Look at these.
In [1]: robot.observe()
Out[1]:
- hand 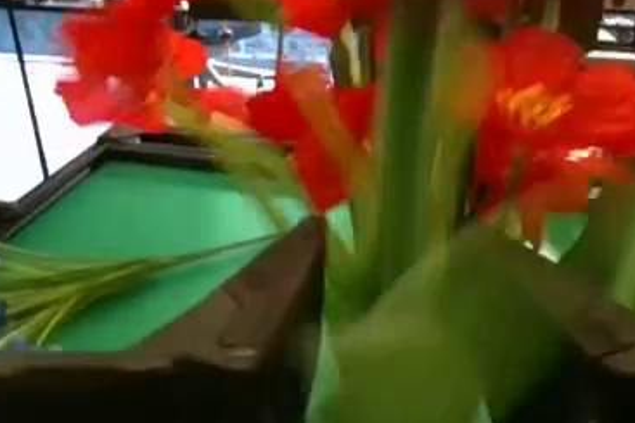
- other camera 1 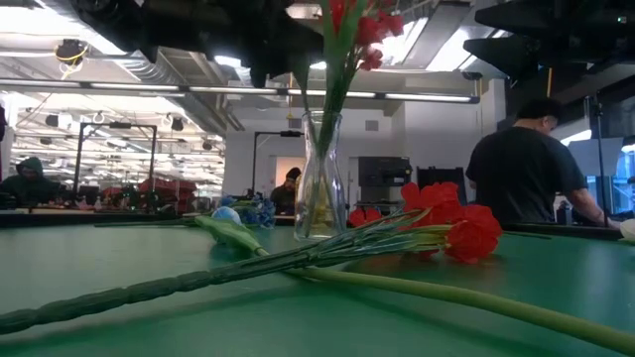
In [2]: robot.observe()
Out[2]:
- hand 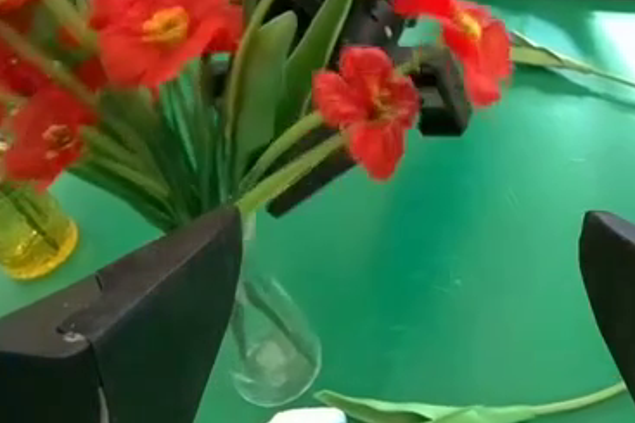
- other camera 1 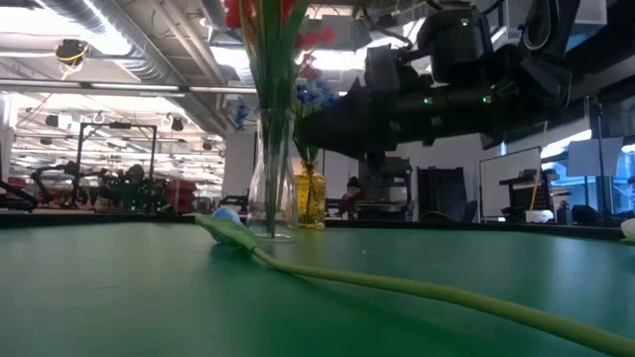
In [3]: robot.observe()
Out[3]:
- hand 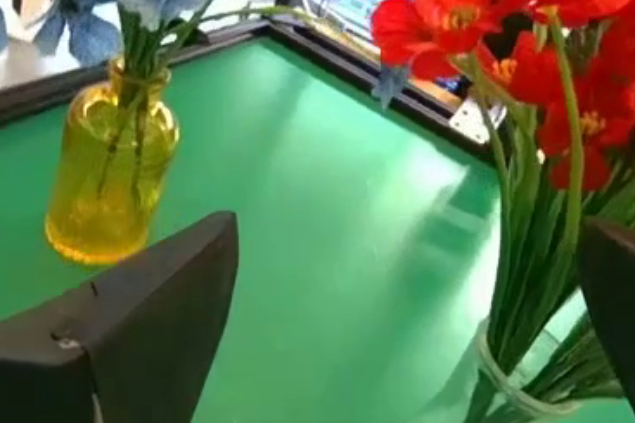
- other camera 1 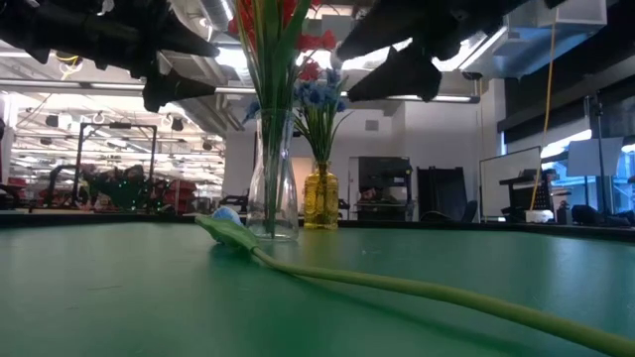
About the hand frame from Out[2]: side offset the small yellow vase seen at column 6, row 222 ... 11 inches left
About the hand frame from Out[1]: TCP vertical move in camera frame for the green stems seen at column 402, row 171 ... up
